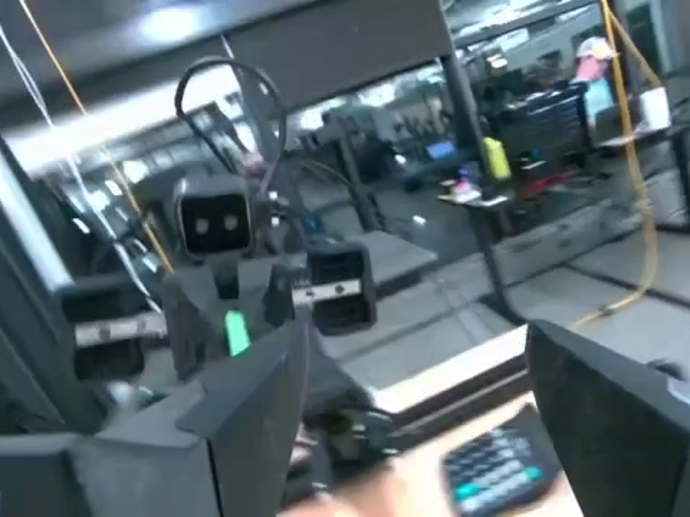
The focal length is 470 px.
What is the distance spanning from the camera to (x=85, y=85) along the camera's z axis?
10.567 ft

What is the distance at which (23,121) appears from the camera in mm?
3227

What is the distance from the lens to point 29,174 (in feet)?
10.92

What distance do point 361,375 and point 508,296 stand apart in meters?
1.13

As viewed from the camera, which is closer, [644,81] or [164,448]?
[164,448]

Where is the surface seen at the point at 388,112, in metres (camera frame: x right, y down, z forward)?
(0.342, -1.107, 3.505)

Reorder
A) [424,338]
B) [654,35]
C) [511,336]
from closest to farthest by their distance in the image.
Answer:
[511,336], [424,338], [654,35]

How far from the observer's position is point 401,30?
3358mm

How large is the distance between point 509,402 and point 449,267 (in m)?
3.22

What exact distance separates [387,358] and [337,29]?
2.32 m

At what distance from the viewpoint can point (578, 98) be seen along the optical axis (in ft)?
7.45

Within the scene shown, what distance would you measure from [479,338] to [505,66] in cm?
213.7

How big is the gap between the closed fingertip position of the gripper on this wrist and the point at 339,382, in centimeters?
55.2

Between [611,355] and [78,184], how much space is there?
12.683 ft

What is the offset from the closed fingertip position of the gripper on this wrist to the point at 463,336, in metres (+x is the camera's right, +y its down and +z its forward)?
(0.722, 0.466, 2.721)

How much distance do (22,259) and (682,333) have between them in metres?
3.80

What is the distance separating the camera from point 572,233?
12.209ft

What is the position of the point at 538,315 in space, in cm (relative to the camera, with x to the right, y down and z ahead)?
(117.9, 34.5, 273.7)

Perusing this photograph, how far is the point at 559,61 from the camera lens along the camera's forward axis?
11.534ft

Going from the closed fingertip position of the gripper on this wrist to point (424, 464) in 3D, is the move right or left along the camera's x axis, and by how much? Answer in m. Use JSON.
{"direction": "right", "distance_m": 0.093}

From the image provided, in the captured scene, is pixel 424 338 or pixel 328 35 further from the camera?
pixel 328 35

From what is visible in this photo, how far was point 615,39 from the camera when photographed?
3347mm

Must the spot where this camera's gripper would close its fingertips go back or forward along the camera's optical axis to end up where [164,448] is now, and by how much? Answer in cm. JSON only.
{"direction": "back", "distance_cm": 5.7}

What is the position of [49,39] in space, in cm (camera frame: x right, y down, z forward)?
(-188.1, -140.3, 308.5)

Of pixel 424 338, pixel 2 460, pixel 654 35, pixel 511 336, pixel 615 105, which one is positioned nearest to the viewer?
pixel 2 460

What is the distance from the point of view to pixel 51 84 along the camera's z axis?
10.417 feet

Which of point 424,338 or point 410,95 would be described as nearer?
point 424,338
